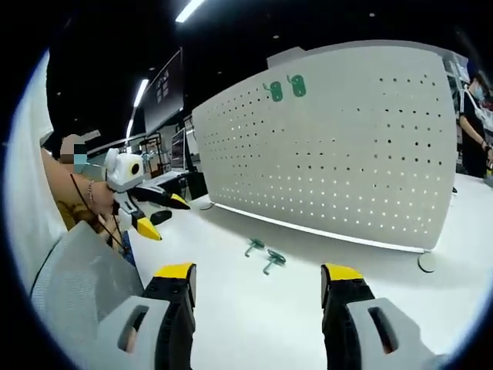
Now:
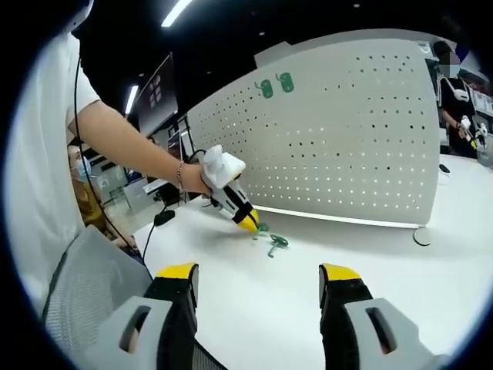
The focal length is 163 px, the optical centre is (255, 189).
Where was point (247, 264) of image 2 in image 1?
[241, 278]
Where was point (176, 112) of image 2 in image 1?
[181, 109]
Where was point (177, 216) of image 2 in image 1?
[174, 218]
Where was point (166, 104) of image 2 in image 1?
[172, 100]
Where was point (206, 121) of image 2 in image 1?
[210, 121]
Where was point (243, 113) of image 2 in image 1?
[250, 116]
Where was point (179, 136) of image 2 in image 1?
[183, 134]
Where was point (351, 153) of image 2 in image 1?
[362, 168]
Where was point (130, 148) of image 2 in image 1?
moved
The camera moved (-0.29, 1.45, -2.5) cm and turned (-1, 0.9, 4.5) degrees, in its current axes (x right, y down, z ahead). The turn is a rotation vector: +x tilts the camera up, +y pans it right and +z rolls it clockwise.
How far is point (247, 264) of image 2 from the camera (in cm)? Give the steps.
In image 1: (241, 278)
Lens distortion: too large to triangulate
Estimated depth: about 28.7 cm
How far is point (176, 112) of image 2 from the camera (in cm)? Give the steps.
In image 1: (181, 109)
Lens distortion: too large to triangulate
Estimated depth: about 63.3 cm
